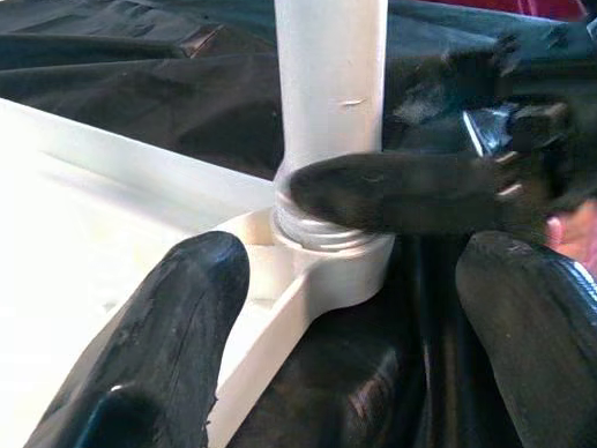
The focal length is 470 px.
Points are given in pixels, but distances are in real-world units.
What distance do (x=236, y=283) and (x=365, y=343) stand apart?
98 millimetres

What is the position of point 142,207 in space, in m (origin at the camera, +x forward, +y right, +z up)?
(0.250, -0.082, 0.009)

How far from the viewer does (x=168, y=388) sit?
0.061 meters

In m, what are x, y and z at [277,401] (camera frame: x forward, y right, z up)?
(0.159, -0.007, -0.061)

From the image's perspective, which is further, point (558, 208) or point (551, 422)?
point (558, 208)

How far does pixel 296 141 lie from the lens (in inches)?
6.65

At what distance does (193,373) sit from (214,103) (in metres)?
0.270

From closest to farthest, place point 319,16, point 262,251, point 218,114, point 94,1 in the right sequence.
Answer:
point 319,16 → point 262,251 → point 218,114 → point 94,1

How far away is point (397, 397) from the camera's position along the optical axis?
0.168 metres

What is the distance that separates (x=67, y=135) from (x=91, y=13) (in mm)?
333

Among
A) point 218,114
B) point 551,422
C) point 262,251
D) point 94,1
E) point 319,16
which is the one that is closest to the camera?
point 551,422

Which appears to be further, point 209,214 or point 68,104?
point 68,104

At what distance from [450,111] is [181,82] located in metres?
0.230

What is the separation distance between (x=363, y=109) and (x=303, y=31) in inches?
1.24

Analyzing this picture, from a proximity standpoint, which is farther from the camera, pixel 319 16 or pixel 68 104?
pixel 68 104

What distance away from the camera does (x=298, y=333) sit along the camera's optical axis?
177mm

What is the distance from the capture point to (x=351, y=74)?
149 mm

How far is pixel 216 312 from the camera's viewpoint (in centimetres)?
8.1

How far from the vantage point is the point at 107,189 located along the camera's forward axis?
10.36 inches

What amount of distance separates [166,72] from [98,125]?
3.27 inches

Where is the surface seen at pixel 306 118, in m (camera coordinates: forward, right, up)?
(0.160, 0.003, 0.036)

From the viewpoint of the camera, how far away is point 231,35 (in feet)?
1.393

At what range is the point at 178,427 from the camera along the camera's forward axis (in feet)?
0.214
